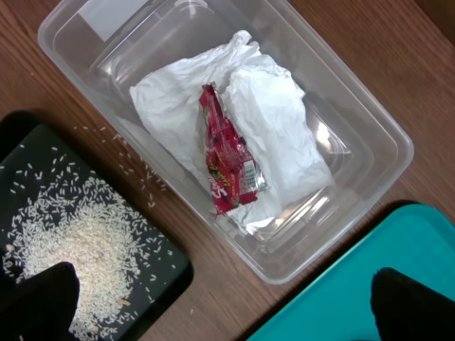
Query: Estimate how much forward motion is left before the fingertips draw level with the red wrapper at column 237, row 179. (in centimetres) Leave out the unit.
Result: 22
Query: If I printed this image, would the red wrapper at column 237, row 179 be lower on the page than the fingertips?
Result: no
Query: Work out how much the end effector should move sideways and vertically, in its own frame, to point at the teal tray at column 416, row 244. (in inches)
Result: 9 to the right / 7 down
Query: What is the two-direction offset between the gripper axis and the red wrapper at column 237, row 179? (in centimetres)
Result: 1 to the right / 8 down
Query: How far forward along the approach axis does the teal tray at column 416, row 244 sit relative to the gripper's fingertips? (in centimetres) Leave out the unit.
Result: 23
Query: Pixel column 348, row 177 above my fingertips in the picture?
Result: yes
